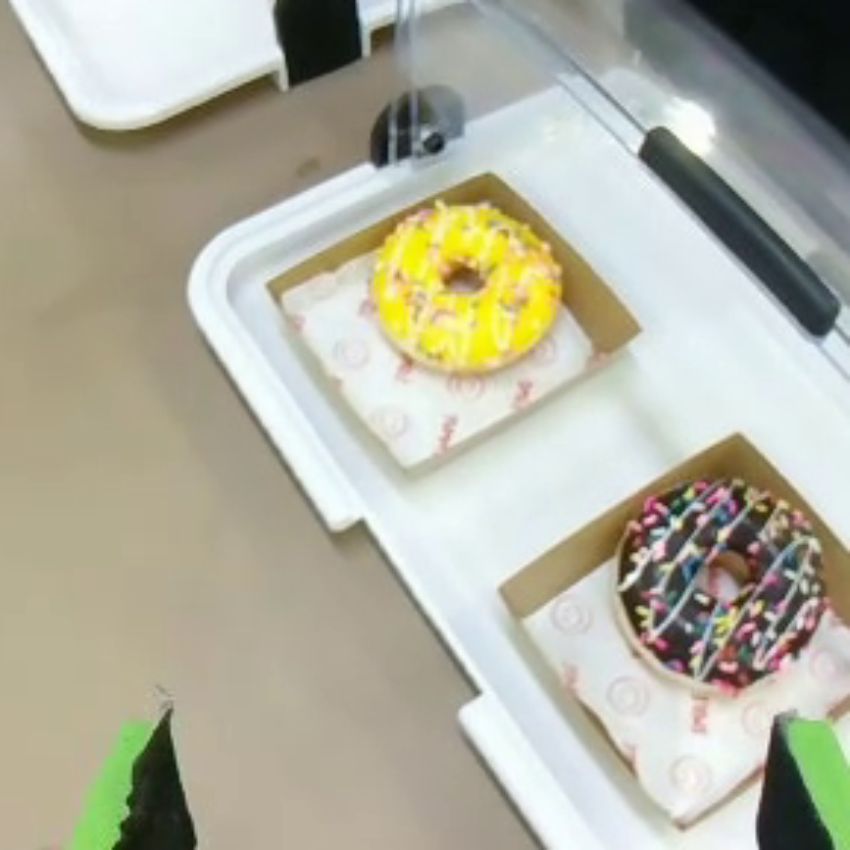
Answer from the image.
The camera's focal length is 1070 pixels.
### The yellow donut width? [inches] Answer in JSON.
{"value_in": 3.7}

### Camera distance of the yellow donut? [inches] Answer in JSON.
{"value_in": 20.7}

